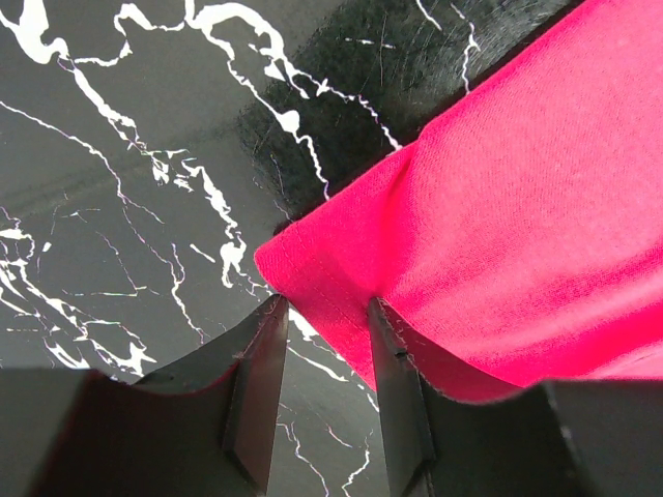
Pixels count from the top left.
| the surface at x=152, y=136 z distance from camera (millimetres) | 141 |
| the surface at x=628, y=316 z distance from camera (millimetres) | 125 |
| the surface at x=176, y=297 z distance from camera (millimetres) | 171 |
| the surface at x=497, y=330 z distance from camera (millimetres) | 135 |
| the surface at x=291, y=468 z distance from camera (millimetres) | 206 |
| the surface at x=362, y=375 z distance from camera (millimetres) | 160 |
